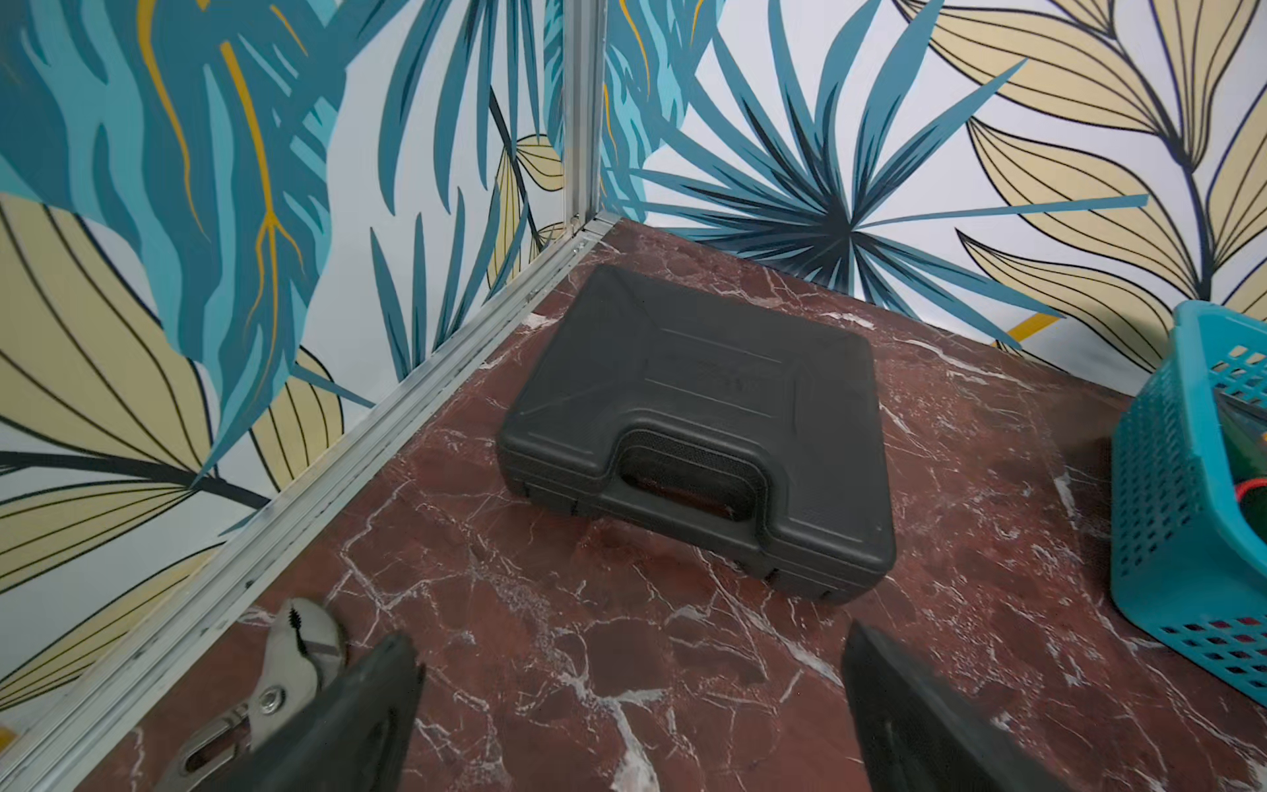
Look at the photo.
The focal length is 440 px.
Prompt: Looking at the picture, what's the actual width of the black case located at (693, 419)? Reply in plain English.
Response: 222 millimeters or so.

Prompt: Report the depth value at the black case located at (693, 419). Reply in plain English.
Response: Roughly 271 millimeters from the viewpoint.

